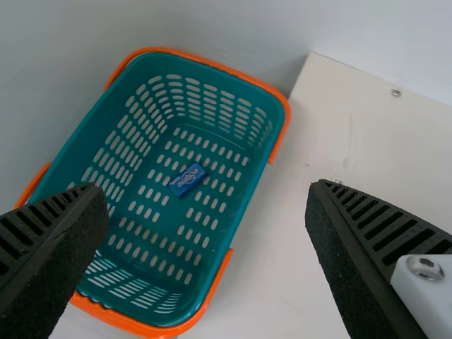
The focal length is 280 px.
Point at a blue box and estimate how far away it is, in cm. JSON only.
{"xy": [188, 179], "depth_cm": 54.8}
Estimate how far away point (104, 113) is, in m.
0.413
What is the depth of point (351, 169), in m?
0.431
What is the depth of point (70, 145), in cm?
38.0
